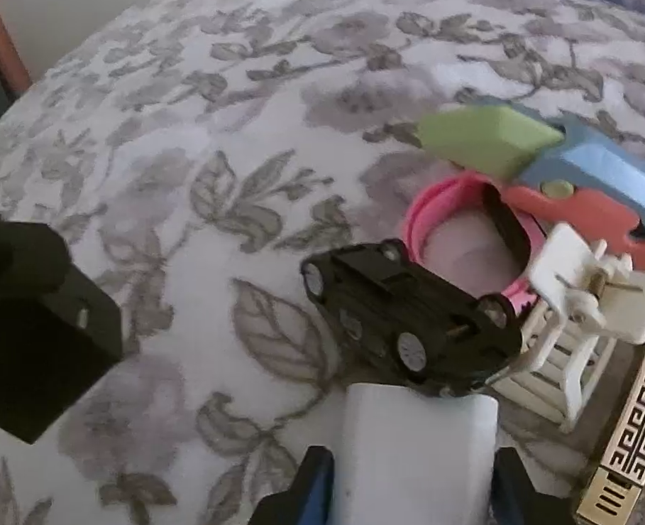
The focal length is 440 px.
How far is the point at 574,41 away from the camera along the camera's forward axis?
0.778 ft

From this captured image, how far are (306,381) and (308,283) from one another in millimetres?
33

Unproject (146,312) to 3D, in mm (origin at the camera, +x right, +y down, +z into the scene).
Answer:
(-78, 19, 181)

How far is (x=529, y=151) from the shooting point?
0.379 ft

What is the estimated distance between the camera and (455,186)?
6.27 inches

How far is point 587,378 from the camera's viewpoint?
0.108 m

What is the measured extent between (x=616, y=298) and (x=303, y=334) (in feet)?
0.341

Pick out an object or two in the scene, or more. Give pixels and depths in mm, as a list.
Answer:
- black toy car [410,325]: 107 mm
- white charger [413,469]: 99 mm

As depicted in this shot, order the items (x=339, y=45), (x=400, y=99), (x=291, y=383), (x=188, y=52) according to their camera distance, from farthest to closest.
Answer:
(x=188, y=52), (x=339, y=45), (x=400, y=99), (x=291, y=383)

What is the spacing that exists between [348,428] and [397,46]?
0.245 metres

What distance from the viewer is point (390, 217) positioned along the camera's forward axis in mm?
176

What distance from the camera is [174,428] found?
0.480 ft

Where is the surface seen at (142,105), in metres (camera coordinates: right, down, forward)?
(-0.142, -0.125, 0.305)

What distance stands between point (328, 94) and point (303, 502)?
0.214 metres

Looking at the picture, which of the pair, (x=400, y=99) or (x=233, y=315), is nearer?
(x=233, y=315)

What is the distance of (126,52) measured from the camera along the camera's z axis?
16.36 inches

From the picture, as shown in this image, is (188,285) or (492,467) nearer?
(492,467)

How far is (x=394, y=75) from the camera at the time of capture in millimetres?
236
